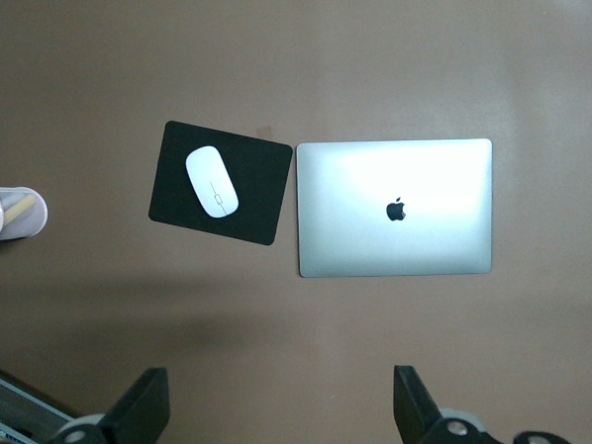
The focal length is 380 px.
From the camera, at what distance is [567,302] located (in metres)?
0.597

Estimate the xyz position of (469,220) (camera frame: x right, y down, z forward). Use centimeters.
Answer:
(27.3, -0.3, 59.4)

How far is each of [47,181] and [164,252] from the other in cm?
22.4

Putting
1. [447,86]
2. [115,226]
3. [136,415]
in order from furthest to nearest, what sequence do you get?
[115,226], [447,86], [136,415]

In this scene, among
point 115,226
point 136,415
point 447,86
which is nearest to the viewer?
point 136,415

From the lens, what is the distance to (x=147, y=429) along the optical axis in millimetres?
130

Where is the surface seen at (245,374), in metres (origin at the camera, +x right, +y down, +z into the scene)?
(-0.084, 0.252, 0.631)

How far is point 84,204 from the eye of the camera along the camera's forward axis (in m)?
0.631

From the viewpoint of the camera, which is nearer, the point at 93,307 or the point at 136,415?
the point at 136,415

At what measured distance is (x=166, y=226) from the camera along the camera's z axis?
625 millimetres

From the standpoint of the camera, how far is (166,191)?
62.2 centimetres

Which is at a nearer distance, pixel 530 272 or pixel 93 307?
pixel 530 272

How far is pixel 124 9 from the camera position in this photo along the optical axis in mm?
612

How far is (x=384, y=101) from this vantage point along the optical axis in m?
0.598

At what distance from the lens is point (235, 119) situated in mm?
611

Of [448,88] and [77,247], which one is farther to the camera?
[77,247]

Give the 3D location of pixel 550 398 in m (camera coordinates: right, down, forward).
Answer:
(0.418, 0.289, 0.606)

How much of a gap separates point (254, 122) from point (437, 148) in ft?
0.945

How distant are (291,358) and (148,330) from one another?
24.0 cm

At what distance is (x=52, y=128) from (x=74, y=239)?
0.601 feet

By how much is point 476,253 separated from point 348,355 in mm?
262

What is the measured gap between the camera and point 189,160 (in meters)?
0.601

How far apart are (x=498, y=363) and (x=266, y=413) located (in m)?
0.390
